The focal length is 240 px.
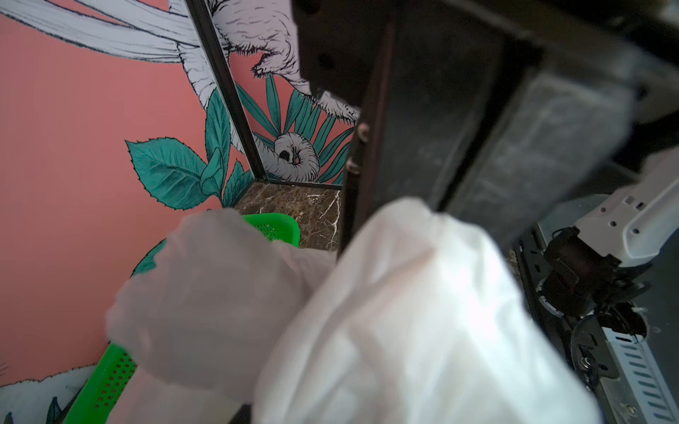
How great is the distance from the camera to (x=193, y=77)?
589 mm

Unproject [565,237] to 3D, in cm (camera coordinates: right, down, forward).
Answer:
(33.8, 4.3, 34.6)

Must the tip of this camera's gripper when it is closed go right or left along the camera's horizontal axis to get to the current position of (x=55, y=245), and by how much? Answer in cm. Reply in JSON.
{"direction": "left", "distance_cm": 45.5}

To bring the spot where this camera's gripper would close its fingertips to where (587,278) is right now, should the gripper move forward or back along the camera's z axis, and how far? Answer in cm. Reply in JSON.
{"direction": "forward", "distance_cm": 21.8}

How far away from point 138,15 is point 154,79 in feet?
0.34

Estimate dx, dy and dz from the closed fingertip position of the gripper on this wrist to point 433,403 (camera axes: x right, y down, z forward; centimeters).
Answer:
(1.9, -1.5, -4.9)

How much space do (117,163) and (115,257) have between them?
0.573ft

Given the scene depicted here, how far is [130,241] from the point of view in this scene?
1.626 ft

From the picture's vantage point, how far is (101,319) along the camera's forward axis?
0.46m

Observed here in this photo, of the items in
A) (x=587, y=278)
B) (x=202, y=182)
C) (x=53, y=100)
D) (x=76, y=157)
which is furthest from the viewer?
(x=202, y=182)

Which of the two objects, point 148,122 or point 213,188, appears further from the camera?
point 213,188

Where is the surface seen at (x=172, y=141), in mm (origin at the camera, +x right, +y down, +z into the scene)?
(-378, -141, 559)

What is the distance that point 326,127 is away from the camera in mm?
674

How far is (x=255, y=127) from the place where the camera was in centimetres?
75.1

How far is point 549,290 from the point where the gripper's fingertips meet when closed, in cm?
44.6

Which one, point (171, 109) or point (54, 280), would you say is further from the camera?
point (171, 109)

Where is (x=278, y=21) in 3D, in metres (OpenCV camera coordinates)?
(-0.126, -0.392, 0.540)

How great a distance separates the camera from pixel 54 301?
392mm

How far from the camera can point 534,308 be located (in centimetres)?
40.1

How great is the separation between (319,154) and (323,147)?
0.099ft

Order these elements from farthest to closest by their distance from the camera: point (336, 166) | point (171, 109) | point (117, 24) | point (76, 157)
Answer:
point (336, 166) → point (171, 109) → point (117, 24) → point (76, 157)

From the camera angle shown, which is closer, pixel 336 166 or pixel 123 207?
pixel 123 207

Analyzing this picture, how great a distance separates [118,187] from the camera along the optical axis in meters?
0.47

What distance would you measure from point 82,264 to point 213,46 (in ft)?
1.74

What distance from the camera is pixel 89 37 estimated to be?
1.321 feet

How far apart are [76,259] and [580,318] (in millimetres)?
832

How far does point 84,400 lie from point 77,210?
280 mm
